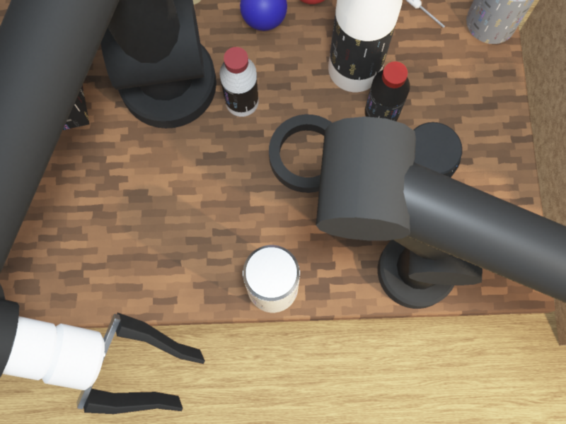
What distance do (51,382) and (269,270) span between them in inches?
10.52

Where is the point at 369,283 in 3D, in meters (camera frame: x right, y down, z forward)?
(0.114, 0.095, 0.940)

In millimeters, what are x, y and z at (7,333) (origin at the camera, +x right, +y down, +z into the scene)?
(-246, 108, 637)

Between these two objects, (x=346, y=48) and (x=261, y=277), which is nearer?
(x=261, y=277)

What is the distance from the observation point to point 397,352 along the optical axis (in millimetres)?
1531

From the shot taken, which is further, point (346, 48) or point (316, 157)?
point (316, 157)

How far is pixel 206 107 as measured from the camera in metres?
0.99

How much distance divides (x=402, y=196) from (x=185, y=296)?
457mm

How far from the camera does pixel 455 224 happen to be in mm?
559

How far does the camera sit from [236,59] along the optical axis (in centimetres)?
87.8

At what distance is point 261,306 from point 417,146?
0.27 m

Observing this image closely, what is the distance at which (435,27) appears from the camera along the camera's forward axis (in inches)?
40.73

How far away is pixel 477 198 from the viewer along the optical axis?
1.860ft

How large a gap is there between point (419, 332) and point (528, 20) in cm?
76.6

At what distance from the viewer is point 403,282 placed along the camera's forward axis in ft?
2.97

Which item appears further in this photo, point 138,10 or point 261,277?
point 261,277

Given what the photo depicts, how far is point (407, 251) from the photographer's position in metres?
0.83

